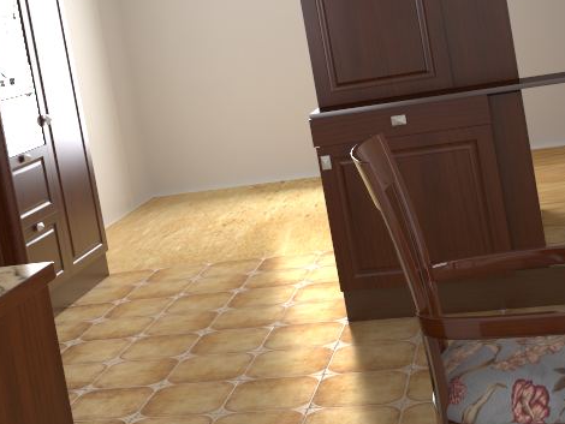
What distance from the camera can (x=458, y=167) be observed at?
3829 millimetres

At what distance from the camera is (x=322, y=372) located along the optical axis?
359cm

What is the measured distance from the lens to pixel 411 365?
3.54 meters

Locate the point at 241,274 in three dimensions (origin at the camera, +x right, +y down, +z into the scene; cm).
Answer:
(-20, 29, 506)

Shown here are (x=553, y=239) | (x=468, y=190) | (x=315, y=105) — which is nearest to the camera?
(x=468, y=190)

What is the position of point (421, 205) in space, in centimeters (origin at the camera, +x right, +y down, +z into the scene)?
(49, -3, 389)

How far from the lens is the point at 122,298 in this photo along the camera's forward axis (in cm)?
496

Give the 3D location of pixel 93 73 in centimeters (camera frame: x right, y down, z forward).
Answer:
(-126, -92, 699)

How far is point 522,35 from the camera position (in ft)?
23.3

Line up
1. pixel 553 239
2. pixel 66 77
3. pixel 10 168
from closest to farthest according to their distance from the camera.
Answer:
pixel 10 168 → pixel 553 239 → pixel 66 77

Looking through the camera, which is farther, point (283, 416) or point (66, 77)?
point (66, 77)

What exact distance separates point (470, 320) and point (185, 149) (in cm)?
617

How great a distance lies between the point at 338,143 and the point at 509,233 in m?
0.67

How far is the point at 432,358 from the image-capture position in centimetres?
176

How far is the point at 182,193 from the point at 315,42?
388cm

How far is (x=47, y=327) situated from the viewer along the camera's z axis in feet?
6.24

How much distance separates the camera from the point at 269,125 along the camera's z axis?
7.58 m

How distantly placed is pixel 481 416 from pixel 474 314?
7.44 ft

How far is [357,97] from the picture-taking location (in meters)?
4.01

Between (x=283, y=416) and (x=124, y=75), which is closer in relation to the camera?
(x=283, y=416)

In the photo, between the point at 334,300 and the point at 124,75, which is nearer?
the point at 334,300

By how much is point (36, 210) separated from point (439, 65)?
1903 millimetres

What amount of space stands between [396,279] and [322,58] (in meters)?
0.85
